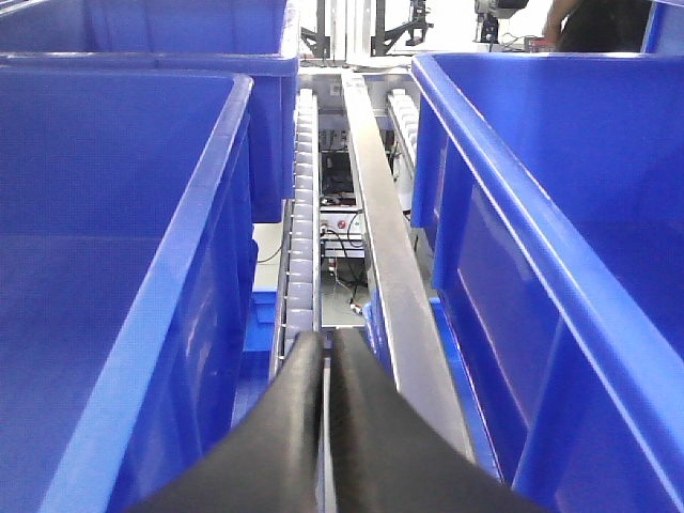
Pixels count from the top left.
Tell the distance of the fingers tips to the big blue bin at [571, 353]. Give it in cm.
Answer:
12.2
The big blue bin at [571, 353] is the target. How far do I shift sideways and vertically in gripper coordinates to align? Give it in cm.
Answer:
right: 9.2; down: 4.4
